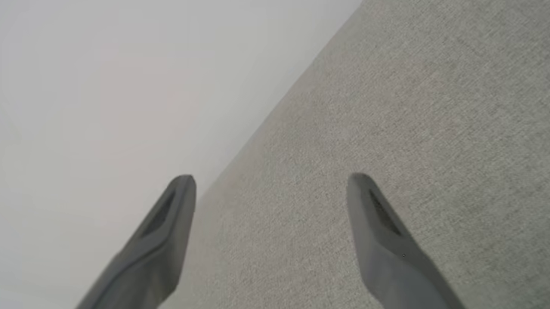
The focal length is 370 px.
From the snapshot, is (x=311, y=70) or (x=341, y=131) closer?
(x=341, y=131)

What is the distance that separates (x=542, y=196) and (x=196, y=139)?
23.35 inches

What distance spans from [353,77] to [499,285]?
199mm

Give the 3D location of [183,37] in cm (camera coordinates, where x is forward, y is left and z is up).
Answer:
(57.9, 14.6, 18.6)

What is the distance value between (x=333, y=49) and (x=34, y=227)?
2.476 ft

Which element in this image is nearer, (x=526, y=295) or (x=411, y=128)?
(x=526, y=295)

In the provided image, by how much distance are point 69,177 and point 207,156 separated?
0.274 m

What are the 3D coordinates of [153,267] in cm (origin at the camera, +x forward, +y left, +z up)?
(8.3, 2.6, -2.4)

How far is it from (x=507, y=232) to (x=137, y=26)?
55.5cm

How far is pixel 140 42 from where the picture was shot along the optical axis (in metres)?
0.579

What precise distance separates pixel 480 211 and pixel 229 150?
55.9 cm

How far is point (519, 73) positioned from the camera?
0.633ft

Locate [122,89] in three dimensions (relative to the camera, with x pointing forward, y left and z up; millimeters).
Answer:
(624, 261, 110)

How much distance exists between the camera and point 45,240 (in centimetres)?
82.0

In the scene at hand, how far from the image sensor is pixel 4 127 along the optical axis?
65.1 cm

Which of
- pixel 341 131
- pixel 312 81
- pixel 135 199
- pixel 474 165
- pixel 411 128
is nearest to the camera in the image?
pixel 474 165

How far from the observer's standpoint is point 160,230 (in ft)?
0.295

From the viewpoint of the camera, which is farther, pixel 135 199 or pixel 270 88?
pixel 135 199

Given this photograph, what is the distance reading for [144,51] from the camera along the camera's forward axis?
0.589 m

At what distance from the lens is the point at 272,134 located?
0.418m

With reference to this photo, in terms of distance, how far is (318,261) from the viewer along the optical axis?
0.854ft

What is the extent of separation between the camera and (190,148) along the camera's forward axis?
27.75 inches

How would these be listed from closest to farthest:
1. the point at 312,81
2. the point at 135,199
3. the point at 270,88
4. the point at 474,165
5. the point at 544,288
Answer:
the point at 544,288
the point at 474,165
the point at 312,81
the point at 270,88
the point at 135,199
